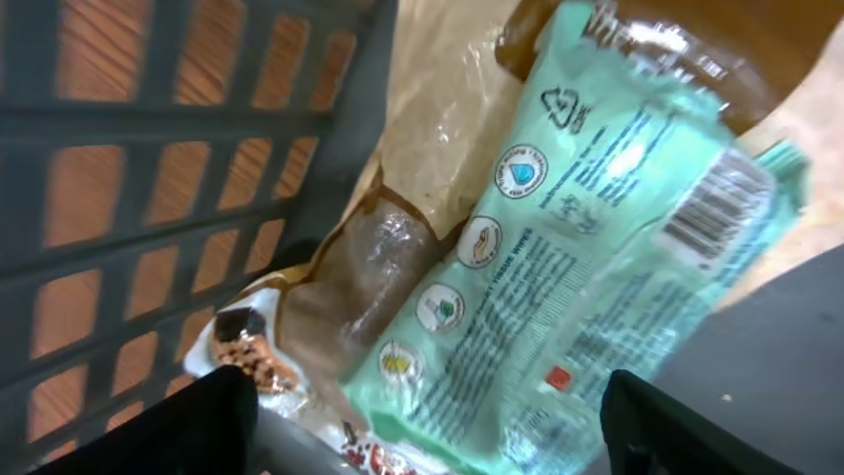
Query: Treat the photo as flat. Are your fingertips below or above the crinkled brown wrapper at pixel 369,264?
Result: The fingertips appear below the crinkled brown wrapper at pixel 369,264 in the photo.
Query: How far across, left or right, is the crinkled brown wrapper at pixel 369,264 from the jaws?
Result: Roughly 0.016 m left for the crinkled brown wrapper at pixel 369,264.
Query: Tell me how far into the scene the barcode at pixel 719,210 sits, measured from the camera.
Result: It's 0.102 m away.
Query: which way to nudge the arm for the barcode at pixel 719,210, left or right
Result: For the barcode at pixel 719,210, it's right.
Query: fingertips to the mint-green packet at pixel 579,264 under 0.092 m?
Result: yes
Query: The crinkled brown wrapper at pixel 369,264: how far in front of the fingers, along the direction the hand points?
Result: Approx. 0.046 m.
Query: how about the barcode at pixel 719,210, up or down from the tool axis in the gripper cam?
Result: Direction: up.
